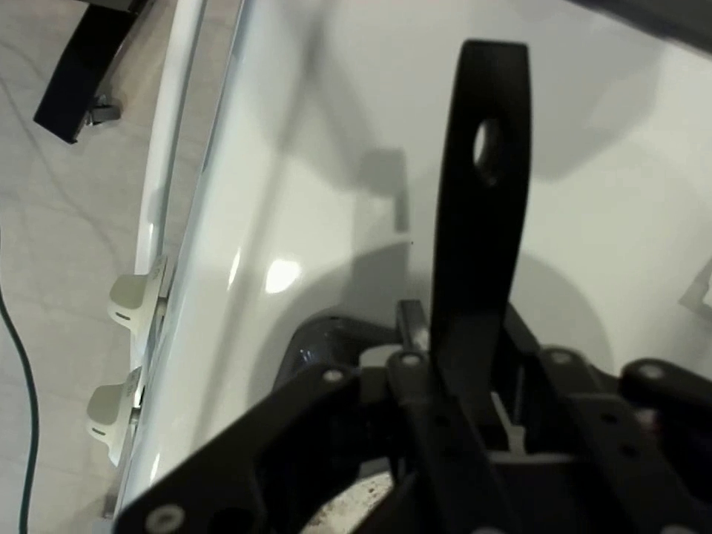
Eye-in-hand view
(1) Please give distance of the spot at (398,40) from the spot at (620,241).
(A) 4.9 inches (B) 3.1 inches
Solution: A
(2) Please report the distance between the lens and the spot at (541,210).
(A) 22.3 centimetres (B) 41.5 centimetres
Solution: A
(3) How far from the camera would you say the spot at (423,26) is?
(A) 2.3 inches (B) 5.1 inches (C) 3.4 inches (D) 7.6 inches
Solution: D
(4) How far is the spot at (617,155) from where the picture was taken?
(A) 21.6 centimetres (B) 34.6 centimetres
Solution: A
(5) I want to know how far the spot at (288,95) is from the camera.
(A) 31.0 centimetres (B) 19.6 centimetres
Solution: B
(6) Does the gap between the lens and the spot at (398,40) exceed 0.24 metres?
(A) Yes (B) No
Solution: B
